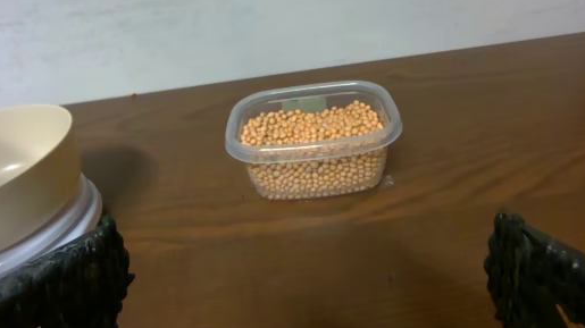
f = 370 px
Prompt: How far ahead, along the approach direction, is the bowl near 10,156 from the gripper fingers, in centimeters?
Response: ~25.3 cm.

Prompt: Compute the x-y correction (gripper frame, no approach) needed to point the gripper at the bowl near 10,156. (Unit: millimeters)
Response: Left 299 mm / down 112 mm.

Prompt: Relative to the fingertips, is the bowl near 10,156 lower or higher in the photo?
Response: Higher.

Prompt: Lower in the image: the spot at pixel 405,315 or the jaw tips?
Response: The spot at pixel 405,315.

